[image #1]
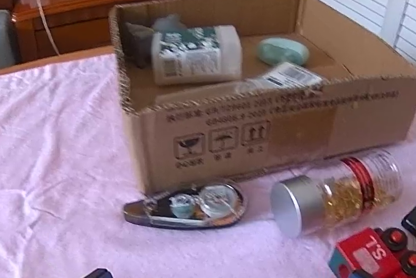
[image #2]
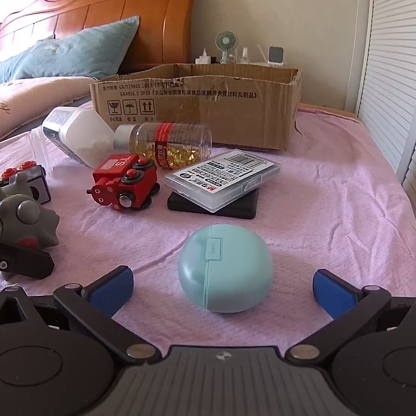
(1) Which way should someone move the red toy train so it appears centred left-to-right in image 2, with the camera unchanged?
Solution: right
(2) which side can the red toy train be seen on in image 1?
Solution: right
